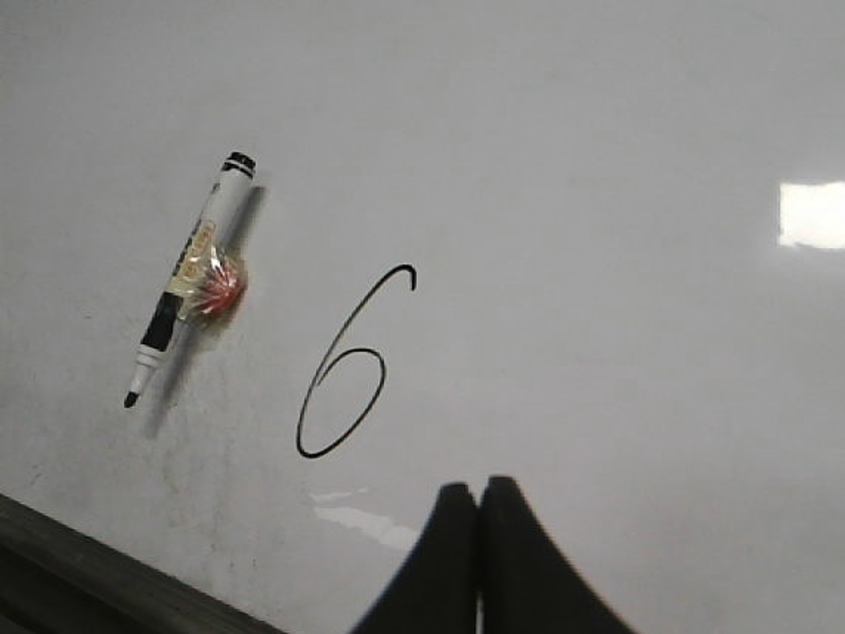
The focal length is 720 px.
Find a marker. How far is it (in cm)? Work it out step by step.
Pixel: (225, 203)
Endpoints: (127, 407), (246, 156)
Size in pixels = √((246 − 127)² + (407 − 156)²) = 278 px
True size ≈ 14.1 cm
Depth = focal length × true size ÷ size in pixels = 720 × 14.1 ÷ 278 = 36.5 cm
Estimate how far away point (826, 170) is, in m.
0.25
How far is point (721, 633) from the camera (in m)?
0.22
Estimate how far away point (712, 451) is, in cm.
23.9
